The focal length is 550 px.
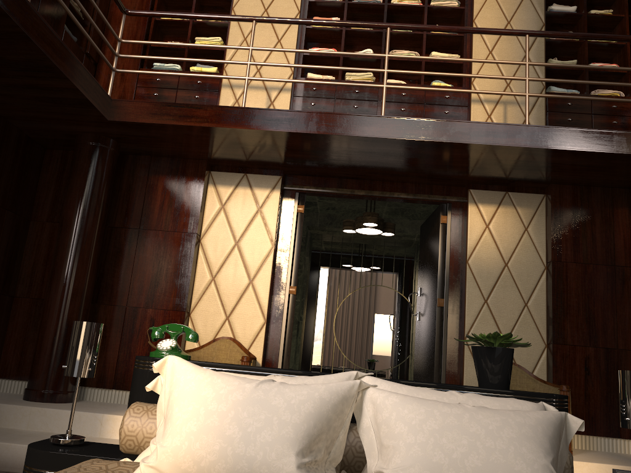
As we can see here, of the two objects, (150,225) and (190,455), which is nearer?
(190,455)

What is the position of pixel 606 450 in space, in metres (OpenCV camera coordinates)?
(2.02, 1.48, 3.78)

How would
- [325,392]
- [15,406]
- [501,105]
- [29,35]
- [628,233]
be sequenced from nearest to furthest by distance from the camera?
[325,392], [29,35], [15,406], [628,233], [501,105]

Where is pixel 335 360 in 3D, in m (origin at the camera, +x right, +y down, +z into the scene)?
(0.22, 1.35, 5.95)

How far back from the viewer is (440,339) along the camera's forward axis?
4255 mm

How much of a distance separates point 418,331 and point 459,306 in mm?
715

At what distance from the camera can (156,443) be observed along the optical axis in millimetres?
1187

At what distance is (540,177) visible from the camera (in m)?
4.11

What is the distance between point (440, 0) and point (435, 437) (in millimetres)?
4623

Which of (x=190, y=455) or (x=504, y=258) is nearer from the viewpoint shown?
(x=190, y=455)

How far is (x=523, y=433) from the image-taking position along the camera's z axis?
3.88ft

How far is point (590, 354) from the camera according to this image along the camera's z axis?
392 centimetres

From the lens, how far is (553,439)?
3.98 feet

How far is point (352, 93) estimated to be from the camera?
464 centimetres

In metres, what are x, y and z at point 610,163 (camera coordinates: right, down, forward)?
(2.03, -0.50, 3.75)

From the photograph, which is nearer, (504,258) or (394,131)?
(394,131)

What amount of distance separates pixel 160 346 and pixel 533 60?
3971mm

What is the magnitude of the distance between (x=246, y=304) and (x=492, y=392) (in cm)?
260

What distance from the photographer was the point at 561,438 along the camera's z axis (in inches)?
50.2

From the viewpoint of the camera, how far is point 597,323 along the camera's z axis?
13.0ft

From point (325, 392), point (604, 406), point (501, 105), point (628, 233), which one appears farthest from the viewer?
point (501, 105)

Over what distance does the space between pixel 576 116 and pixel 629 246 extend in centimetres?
116

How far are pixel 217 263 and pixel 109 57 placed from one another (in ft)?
7.00
